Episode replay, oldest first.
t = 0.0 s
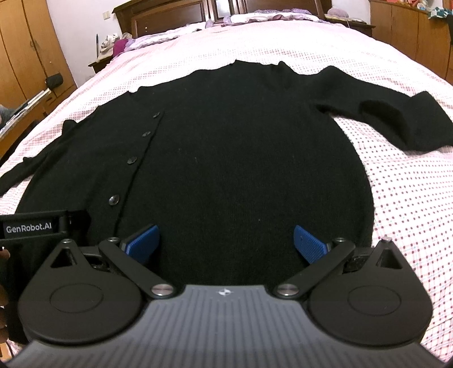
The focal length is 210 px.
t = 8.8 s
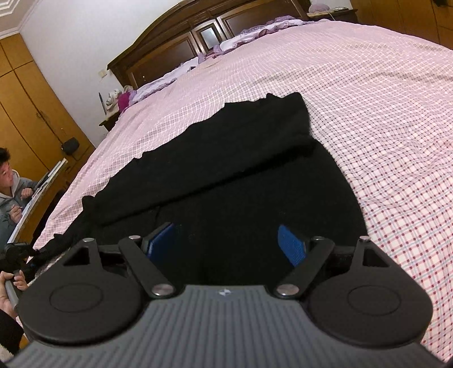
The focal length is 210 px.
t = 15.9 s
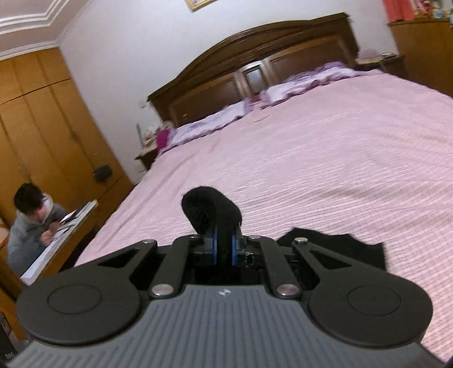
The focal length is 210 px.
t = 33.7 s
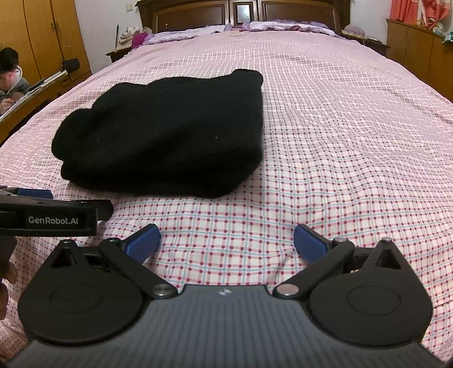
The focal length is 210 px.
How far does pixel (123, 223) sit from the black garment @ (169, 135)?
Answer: Close to 78 mm.
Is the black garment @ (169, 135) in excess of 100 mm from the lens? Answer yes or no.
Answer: Yes.
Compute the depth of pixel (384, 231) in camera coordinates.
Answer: It's about 124 mm away.
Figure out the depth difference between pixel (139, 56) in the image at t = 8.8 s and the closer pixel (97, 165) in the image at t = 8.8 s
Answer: I'd say 992 mm.
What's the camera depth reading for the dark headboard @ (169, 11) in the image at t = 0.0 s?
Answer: It's 1463 mm away.
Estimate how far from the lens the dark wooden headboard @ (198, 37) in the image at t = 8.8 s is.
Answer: Looks like 1602 mm.
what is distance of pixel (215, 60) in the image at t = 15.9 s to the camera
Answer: I'd say 1707 mm.
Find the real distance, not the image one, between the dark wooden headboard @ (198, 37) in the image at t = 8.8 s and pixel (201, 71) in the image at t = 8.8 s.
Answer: The distance is about 869 mm.
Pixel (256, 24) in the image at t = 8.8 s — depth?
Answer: About 1506 mm.
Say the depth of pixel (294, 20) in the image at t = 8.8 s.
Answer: Close to 1168 mm.
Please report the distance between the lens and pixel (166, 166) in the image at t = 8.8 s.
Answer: 357 mm from the camera.
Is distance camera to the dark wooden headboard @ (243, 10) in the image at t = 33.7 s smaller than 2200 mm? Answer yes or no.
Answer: Yes.
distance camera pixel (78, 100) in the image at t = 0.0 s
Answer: About 615 mm.
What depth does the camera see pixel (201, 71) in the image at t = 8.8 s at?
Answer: It's 1085 mm away.
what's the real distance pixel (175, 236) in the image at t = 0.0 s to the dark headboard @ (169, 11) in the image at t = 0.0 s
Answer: 2161 mm
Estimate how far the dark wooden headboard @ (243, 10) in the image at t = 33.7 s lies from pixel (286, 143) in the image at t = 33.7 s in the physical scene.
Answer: That's roughly 1958 mm.
